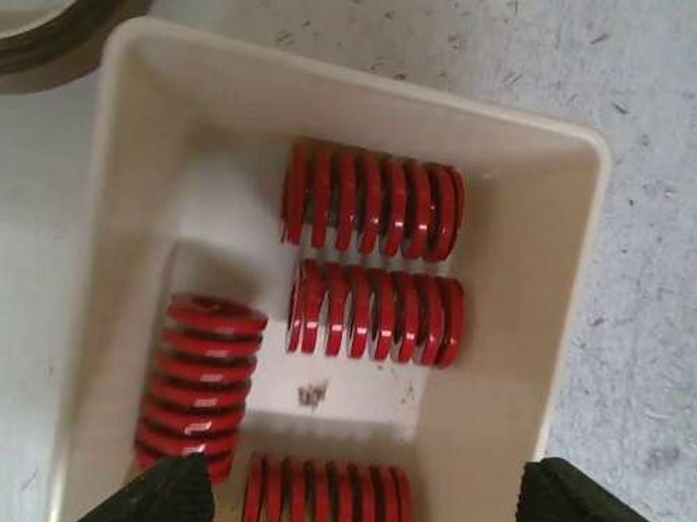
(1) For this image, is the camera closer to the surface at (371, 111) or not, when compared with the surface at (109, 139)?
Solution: No
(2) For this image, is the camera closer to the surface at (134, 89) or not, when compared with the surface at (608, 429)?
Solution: Yes
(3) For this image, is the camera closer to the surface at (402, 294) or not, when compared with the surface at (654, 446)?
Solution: Yes
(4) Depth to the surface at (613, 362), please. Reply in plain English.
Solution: Approximately 20.8 cm.
